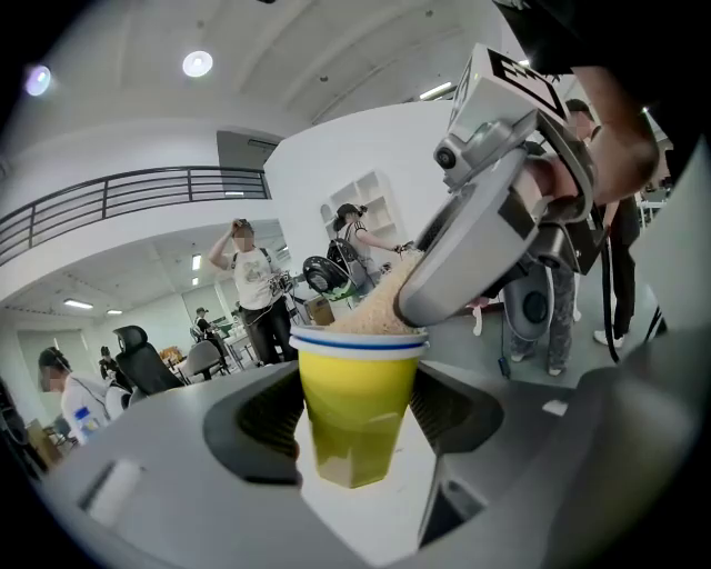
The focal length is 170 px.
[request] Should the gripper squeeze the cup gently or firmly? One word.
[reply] Gently
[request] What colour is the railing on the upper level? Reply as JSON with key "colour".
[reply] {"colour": "black"}
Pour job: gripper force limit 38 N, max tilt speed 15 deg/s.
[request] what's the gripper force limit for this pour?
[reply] 38 N
[request] Distance between the spot at (382, 313) and the surface at (309, 138) please
Answer in m. A rough figure will do. Leave out the unit.
[reply] 3.4
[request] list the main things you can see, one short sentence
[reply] There's a cup, a grainy material being poured, a second gripper device, office chairs, a wall shelf, a railing and several people.
